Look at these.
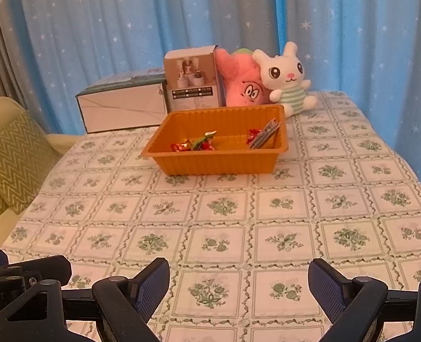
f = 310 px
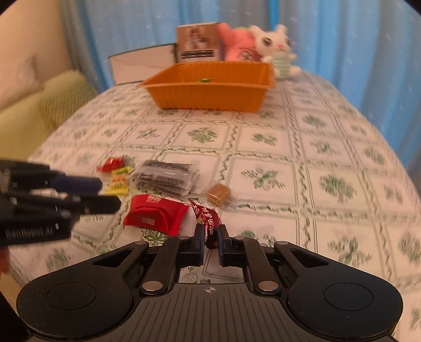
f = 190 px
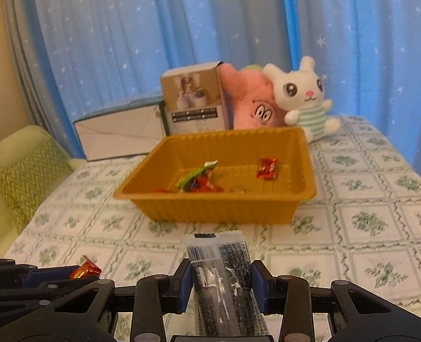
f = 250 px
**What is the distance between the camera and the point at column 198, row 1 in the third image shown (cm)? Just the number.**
71.5

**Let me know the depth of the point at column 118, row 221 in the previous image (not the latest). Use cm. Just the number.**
20.7

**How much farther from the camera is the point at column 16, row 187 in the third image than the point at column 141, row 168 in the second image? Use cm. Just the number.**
76.0

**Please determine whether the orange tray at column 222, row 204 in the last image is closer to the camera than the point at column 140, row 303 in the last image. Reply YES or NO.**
NO

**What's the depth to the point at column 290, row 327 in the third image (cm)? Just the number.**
5.7

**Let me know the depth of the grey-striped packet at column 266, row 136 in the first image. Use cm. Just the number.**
61.3

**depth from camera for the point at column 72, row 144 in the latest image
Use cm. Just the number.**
139.6

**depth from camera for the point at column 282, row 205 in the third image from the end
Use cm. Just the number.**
51.0

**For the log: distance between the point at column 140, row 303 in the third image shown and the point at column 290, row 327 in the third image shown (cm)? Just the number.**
4.6

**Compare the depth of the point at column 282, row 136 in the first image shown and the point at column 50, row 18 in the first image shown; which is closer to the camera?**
point at column 282, row 136 in the first image shown

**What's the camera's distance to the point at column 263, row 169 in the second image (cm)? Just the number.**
24.9

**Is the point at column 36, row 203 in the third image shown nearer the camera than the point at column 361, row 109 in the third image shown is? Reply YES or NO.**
NO

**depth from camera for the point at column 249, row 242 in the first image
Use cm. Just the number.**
45.2

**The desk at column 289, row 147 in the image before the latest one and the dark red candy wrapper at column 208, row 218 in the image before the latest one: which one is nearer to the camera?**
dark red candy wrapper

